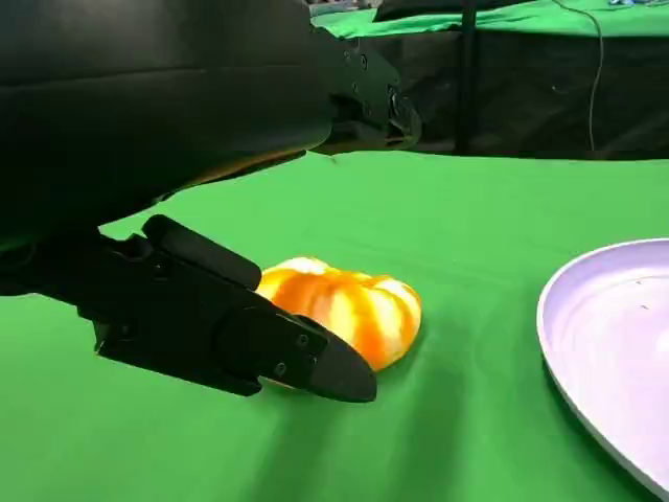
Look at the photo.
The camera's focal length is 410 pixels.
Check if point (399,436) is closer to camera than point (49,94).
No.
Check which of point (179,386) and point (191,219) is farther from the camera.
point (191,219)
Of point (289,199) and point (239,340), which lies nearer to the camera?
point (239,340)
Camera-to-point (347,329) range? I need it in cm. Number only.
19.3
